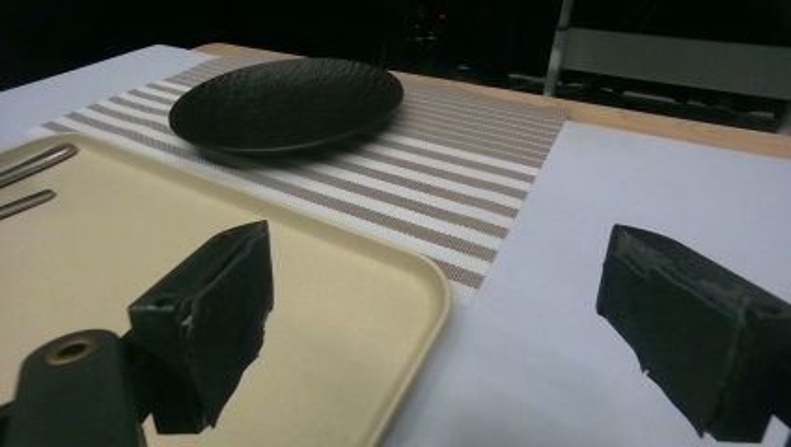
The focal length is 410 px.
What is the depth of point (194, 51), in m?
0.571
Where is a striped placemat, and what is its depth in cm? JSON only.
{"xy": [420, 183], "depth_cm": 29.7}
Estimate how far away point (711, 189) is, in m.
0.283
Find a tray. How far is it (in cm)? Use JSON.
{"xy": [92, 246], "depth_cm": 24.7}
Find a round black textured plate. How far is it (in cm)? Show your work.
Position in the image: (278, 107)
Endpoints: (170, 122), (402, 88)
Apparent size = sqrt((402 - 170)**2 + (122 - 88)**2) = 234 px
Real size ~ 20.5 cm
Distance = focal length * real size / apparent size = 410 * 20.5 / 234 = 35.9 cm
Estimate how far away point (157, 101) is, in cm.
43.1
